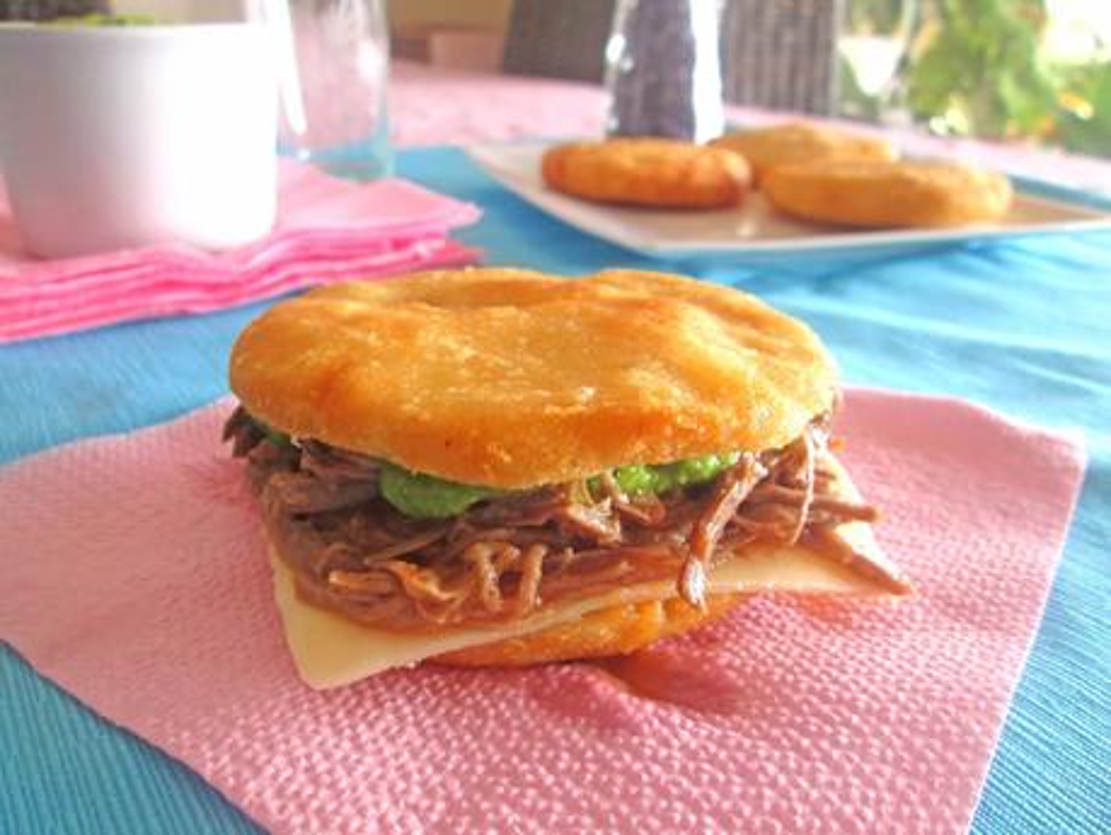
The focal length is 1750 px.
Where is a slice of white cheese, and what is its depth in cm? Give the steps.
Position in the image: (737, 574)
Endpoints: (291, 652), (887, 560)
Apparent size = √((887 - 291)² + (652 - 560)²) = 603 px
True size ≈ 9.6 cm
Distance = focal length × true size / apparent size = 1750 × 9.6 / 603 = 27.9 cm
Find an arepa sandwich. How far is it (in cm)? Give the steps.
Position in the image: (536, 468)
Endpoints: (235, 453), (841, 468)
Apparent size = √((841 - 235)² + (468 - 453)²) = 606 px
True size ≈ 9.9 cm
Distance = focal length × true size / apparent size = 1750 × 9.9 / 606 = 28.6 cm
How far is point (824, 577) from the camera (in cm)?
30.2
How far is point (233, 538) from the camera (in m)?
0.316
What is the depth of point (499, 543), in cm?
28.1
